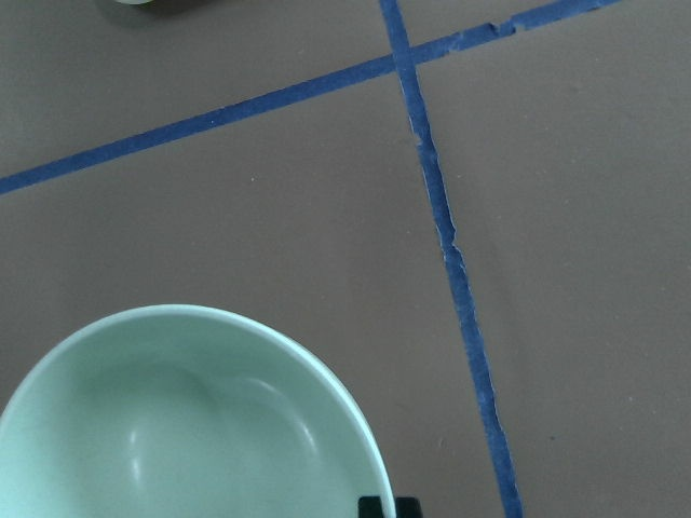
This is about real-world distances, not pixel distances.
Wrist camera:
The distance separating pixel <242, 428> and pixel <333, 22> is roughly 217 mm.
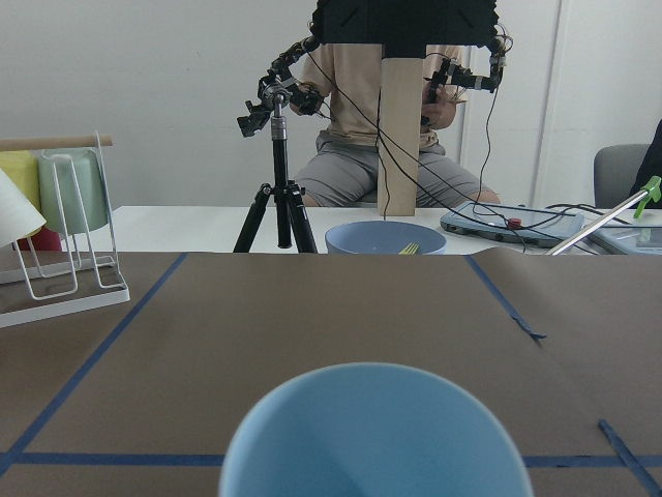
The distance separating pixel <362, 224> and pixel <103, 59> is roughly 2022 mm.
